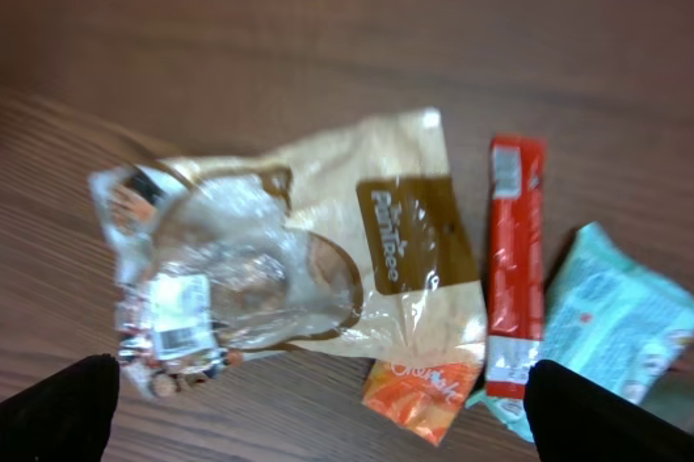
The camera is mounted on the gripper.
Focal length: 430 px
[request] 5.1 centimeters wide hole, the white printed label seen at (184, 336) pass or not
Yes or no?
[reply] yes
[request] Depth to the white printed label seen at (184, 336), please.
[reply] It's 25.6 centimeters away.
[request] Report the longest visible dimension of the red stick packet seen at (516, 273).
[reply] I make the red stick packet seen at (516, 273) about 15.5 centimeters.
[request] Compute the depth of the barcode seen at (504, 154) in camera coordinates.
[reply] Approximately 26.5 centimeters.
